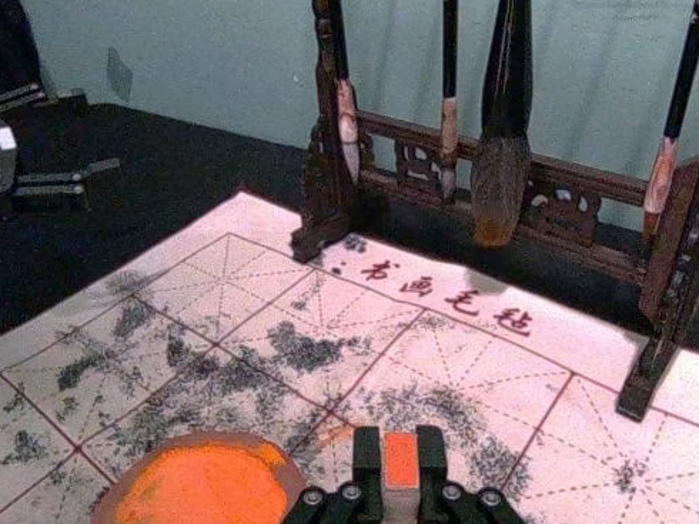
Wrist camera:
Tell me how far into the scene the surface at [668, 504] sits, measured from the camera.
24.4cm

